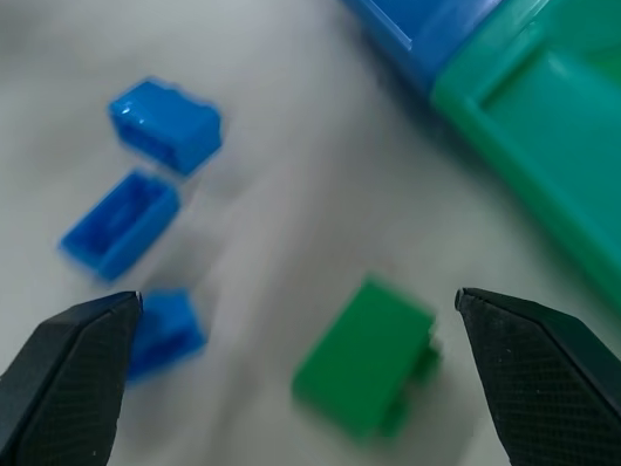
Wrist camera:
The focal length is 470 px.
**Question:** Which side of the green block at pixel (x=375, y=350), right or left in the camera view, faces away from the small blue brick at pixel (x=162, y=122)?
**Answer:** right

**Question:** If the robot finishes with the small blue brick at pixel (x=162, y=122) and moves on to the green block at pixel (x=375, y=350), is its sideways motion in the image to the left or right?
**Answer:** right

